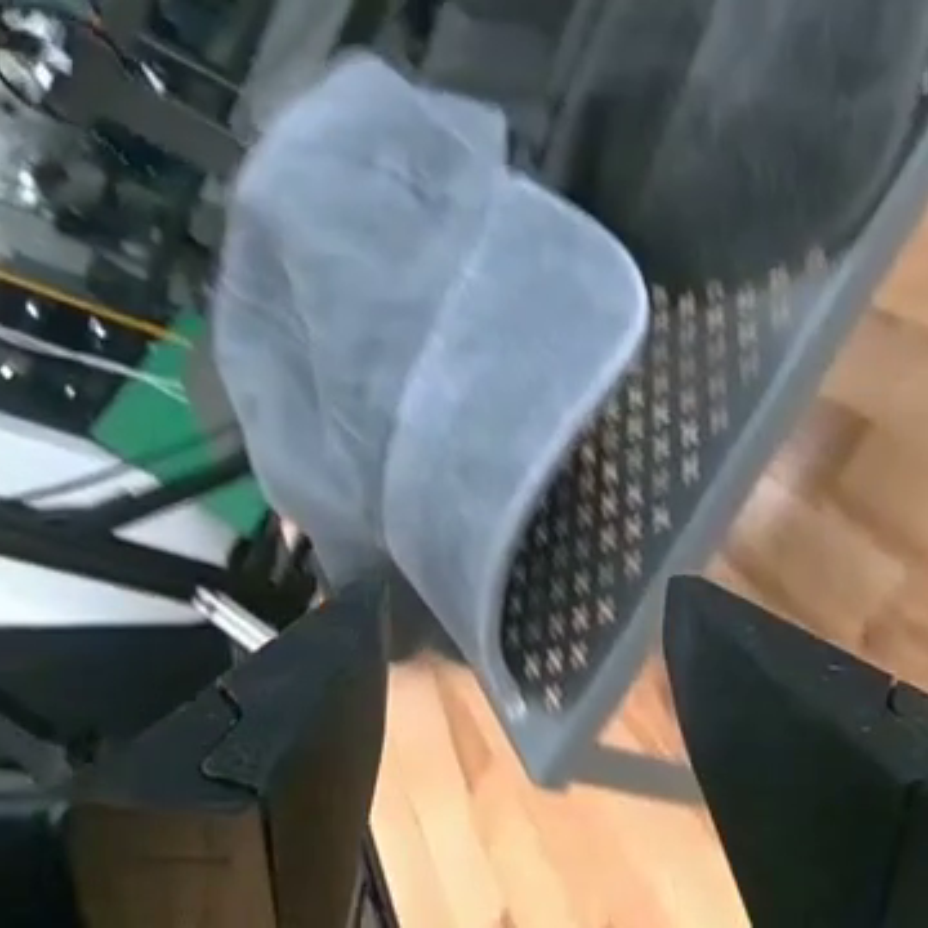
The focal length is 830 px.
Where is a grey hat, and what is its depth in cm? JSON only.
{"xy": [434, 300], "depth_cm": 24.1}
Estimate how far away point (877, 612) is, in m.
0.320
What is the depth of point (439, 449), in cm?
22.3
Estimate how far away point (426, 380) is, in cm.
23.2
